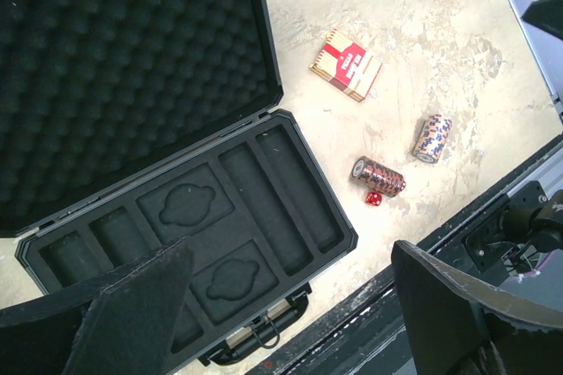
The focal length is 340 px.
gripper pushed 0.59m where it points... still short of the red die?
Answer: No.
Is the black case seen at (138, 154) inside 0.4m of the manipulator's finger tips?
Answer: Yes.
lateral delta fingertips to the red die
Give it in m.
Answer: Just about 0.106m right.
